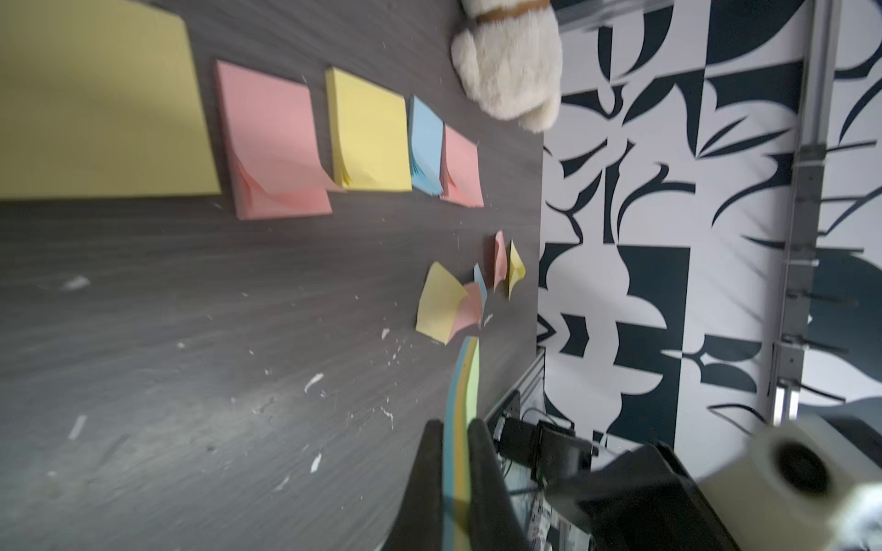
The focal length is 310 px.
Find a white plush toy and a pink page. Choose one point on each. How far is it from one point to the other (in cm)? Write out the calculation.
White plush toy: at (506, 54), depth ~ 32.7 cm
Pink page: at (460, 178), depth ~ 36.0 cm
Gap in the image plane ~ 12.4 cm
Depth gap = 36.0 - 32.7 = 3.3 cm
Distance = sqrt(gap in the image plane**2 + depth gap**2) = sqrt(12.4**2 + 3.3**2) = 12.8 cm
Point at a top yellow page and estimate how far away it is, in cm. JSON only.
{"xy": [365, 109], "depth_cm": 23.7}
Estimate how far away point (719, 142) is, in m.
0.599
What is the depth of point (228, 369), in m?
0.174
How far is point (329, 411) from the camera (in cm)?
23.6
